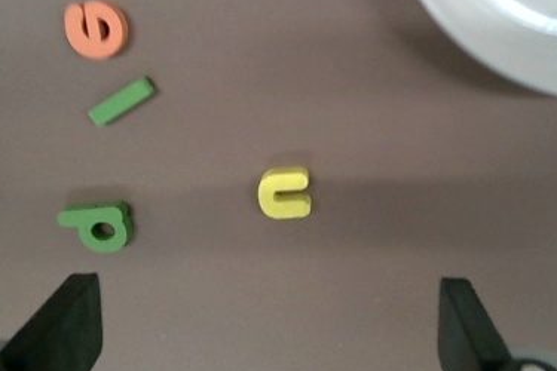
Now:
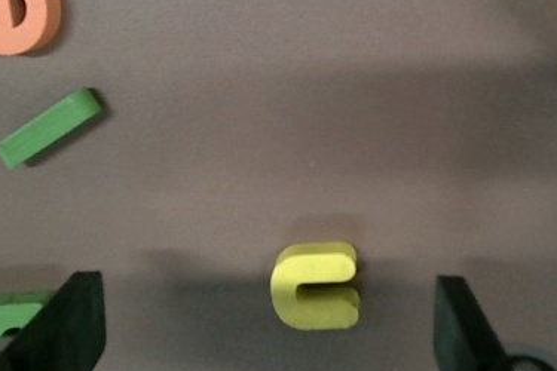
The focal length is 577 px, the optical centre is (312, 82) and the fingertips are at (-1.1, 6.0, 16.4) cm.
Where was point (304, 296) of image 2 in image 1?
[278, 198]
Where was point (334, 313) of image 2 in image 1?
[296, 208]
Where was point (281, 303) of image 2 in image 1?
[264, 203]
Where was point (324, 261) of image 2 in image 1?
[289, 178]
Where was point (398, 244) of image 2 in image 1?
[333, 167]
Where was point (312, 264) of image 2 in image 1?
[282, 180]
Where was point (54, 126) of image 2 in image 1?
[125, 101]
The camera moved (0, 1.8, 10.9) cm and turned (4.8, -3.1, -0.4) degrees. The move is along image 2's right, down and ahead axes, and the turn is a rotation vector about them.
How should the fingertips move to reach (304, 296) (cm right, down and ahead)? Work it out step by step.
In image 1: (278, 198)
Lens distortion: small
With the camera's turn undone = (278, 198) rotated by (-4.8, 3.1, 0.4) degrees = (308, 249)
Shift in y = 249 − 296 = -47 px
Pixels from centre = 249 − 82 = 167 px
Depth = (focal length × move down − pixels from centre × move ahead) ÷ shift = (577 × 1.8 − 167 × 10.9) ÷ (-47) = (1038.6 − 1820.3) ÷ (-47) = -781.7 ÷ (-47) = 16.6 cm
Right of the camera = (x − centre x) × depth ÷ focal length = (304 − 312) × 16.6 ÷ 577 = -0.2 cm
Down from the camera = (y − centre y) × depth ÷ focal length = (296 − 82) × 16.6 ÷ 577 = 6.2 cm
From the fingertips = (right, down, depth) − fingertips = (-0.2, 6.2, 16.6) − (-1.1, 6.0, 16.4) = (0.9, 0.2, 0.2) cm
Between the fingers? yes
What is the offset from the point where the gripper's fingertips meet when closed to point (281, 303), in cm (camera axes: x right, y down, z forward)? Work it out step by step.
In image 1: (264, 203)
Lens distortion: small
With the camera's turn undone = (264, 203) rotated by (-4.8, 3.1, 0.4) degrees = (294, 254)
Shift in y = 254 − 303 = -49 px
Pixels from centre = 254 − 82 = 172 px
Depth = (focal length × move down − pixels from centre × move ahead) ÷ shift = (577 × 1.8 − 172 × 10.9) ÷ (-49) = (1038.6 − 1874.8) ÷ (-49) = -836.2 ÷ (-49) = 17.1 cm
Right of the camera = (x − centre x) × depth ÷ focal length = (281 − 312) × 17.1 ÷ 577 = -0.9 cm
Down from the camera = (y − centre y) × depth ÷ focal length = (303 − 82) × 17.1 ÷ 577 = 6.5 cm
From the fingertips = (right, down, depth) − fingertips = (-0.9, 6.5, 17.1) − (-1.1, 6.0, 16.4) = (0.2, 0.5, 0.7) cm
Between the fingers? yes
